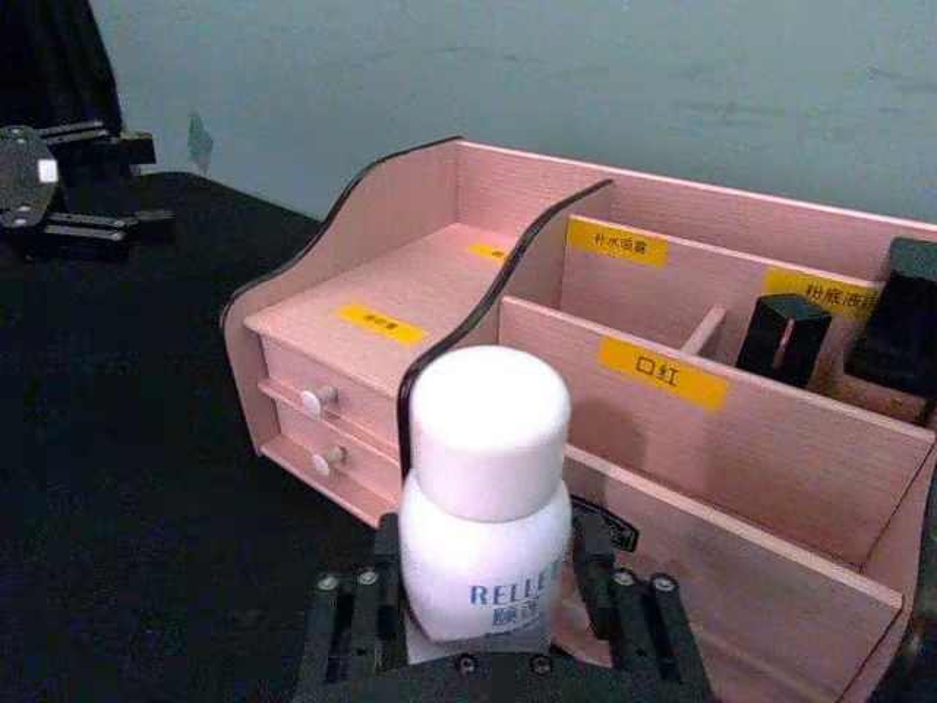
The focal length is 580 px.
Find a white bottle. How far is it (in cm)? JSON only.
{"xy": [486, 498], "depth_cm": 11.6}
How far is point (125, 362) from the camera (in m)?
0.395
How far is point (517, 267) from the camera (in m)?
0.257
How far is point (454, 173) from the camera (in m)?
0.374
